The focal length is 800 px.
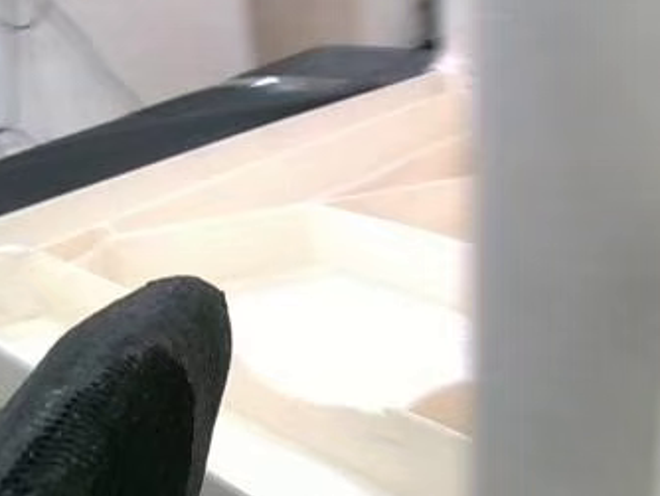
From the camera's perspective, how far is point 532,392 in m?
0.124

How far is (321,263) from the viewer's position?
370 mm

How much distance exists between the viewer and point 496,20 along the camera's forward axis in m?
0.110

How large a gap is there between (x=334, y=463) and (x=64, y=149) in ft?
1.463

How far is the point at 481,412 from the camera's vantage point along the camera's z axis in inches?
5.16

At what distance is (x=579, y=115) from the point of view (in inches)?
4.28

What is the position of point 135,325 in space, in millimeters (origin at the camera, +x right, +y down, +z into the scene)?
(-19, 8, 83)

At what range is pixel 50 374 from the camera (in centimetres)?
7.4

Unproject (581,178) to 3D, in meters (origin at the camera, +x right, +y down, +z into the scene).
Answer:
(0.036, -0.010, 0.111)

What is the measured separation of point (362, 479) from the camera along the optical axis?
0.704 feet

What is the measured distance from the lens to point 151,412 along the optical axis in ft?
0.255

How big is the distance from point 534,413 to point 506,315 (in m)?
0.017

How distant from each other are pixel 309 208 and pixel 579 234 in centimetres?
26.9

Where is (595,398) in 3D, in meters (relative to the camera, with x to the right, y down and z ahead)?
(0.041, 0.023, 0.122)

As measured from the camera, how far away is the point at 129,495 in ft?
0.239
